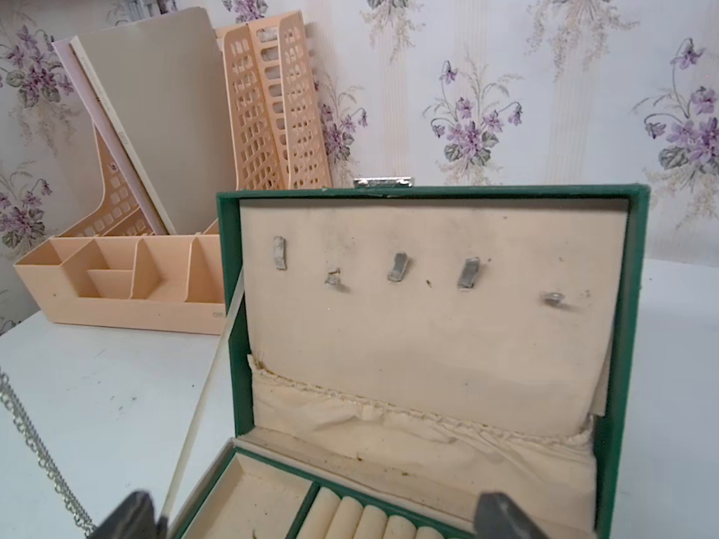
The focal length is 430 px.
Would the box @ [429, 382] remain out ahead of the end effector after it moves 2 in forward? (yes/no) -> Yes
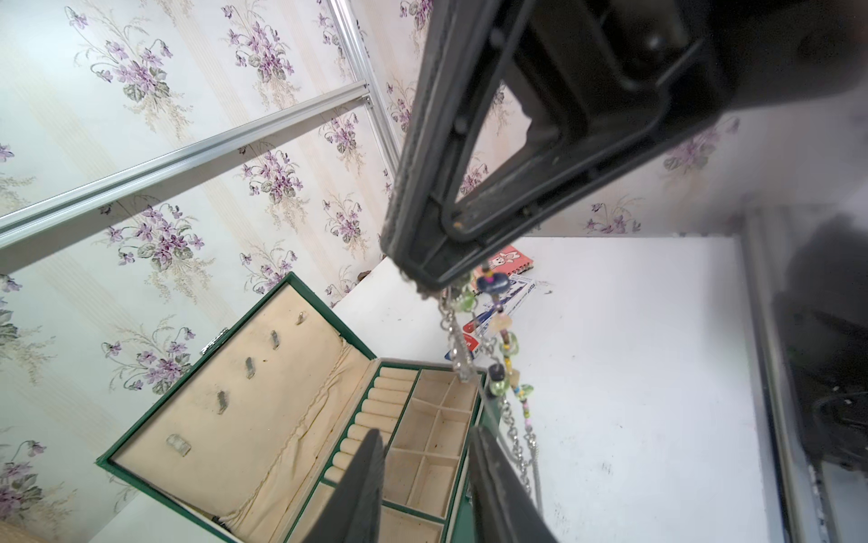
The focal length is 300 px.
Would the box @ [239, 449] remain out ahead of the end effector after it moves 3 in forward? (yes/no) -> Yes
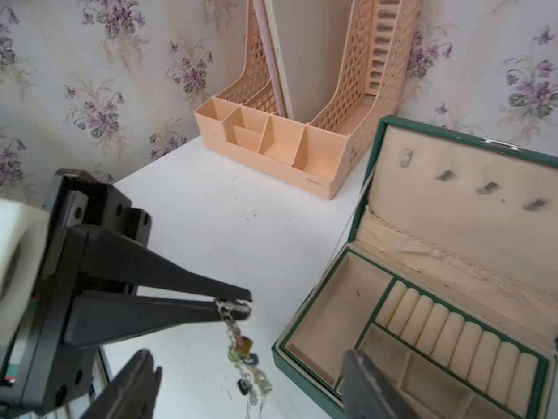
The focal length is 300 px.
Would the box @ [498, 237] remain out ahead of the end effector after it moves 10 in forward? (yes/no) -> No
